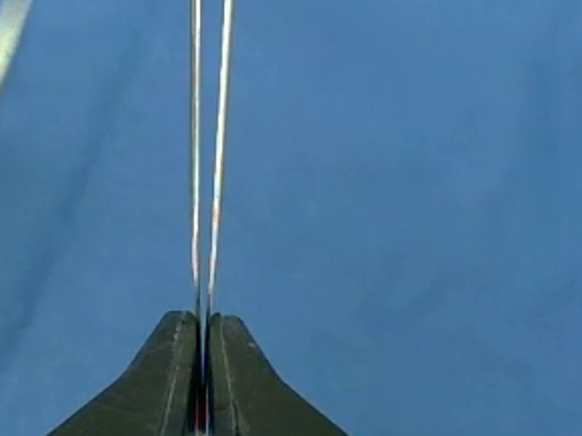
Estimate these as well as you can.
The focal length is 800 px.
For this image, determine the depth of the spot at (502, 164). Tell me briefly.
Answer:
Roughly 354 millimeters from the viewpoint.
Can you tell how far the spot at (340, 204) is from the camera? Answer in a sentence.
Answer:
The depth is 339 millimeters.
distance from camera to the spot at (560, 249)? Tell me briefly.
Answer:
352 millimeters.
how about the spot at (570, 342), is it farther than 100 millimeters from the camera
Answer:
Yep.
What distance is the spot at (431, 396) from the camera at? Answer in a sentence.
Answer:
The camera is 332 millimeters from the spot at (431, 396).
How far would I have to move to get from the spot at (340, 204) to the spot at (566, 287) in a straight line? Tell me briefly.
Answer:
approx 102 millimeters
